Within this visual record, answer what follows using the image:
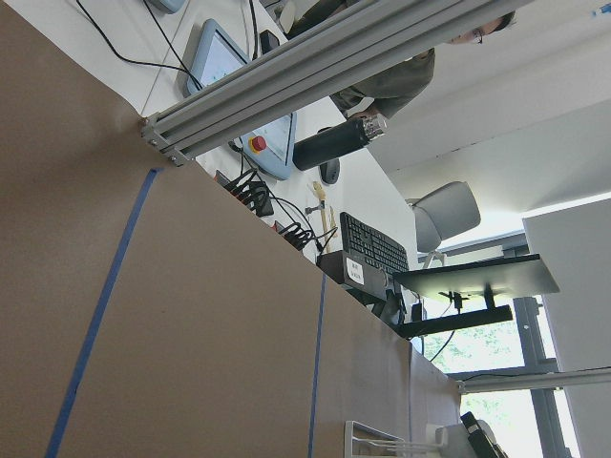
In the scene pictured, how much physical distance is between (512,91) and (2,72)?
230.9 cm

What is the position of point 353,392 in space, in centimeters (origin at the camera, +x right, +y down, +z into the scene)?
(8.8, 29.8, 82.2)

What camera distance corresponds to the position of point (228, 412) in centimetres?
55.0

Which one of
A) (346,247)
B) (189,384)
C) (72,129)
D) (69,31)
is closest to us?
(72,129)

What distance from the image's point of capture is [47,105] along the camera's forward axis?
0.45 m

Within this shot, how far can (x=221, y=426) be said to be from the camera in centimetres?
53.5

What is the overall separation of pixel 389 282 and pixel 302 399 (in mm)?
652

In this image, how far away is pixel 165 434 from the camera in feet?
1.53

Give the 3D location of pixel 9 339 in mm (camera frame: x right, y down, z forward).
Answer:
(-246, 89, 366)

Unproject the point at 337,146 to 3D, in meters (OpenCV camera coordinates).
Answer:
(0.072, -0.194, 1.009)

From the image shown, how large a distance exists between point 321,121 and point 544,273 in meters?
0.69

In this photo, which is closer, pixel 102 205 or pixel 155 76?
pixel 102 205

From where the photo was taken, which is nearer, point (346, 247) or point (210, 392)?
point (210, 392)

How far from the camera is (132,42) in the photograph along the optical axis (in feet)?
2.34

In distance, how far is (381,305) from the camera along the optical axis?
3.994 feet

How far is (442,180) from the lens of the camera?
8.138ft

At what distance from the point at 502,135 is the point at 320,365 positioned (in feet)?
6.01

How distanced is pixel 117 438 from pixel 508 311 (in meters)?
0.99

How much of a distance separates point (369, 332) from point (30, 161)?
28.17 inches

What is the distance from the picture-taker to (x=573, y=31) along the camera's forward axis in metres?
2.06

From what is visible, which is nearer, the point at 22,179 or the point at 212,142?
the point at 22,179

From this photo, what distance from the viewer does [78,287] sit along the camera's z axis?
0.43 metres

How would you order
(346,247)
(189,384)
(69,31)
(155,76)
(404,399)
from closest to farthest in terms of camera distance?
1. (189,384)
2. (69,31)
3. (155,76)
4. (404,399)
5. (346,247)
